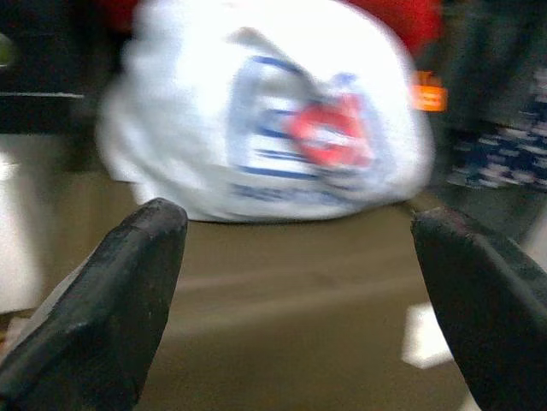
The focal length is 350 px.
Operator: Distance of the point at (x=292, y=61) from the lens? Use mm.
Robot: I'd estimate 291 millimeters.
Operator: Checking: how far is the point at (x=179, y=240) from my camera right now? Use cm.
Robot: I'd estimate 9.4 centimeters.
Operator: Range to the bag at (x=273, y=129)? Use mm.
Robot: About 307 millimeters.
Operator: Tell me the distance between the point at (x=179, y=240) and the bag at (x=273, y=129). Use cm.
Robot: 22.8 centimeters
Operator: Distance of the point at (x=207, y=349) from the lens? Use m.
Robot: Somewhere near 0.229 meters.
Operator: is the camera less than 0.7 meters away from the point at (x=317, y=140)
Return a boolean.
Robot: true
